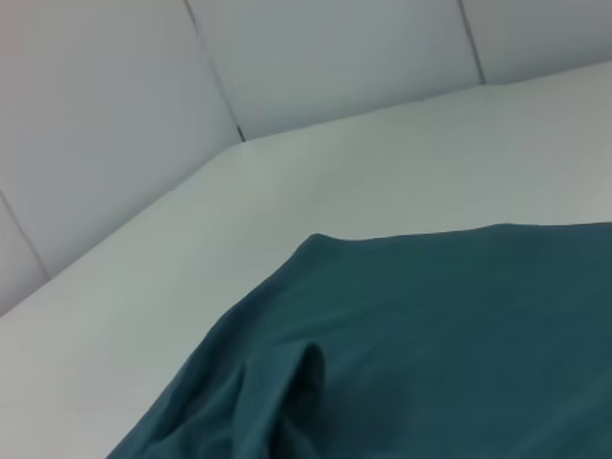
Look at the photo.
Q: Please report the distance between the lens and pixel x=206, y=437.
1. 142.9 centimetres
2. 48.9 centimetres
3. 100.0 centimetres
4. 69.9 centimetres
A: 2.
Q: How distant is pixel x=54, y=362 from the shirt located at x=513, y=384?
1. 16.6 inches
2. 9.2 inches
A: 1.
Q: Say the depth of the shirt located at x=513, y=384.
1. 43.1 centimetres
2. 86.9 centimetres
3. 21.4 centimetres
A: 1.
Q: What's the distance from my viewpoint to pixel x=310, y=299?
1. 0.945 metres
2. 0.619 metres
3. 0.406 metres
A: 2.
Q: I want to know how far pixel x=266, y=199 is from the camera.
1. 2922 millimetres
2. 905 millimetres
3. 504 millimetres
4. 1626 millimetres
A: 2.
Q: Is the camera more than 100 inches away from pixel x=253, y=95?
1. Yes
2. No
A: 2.
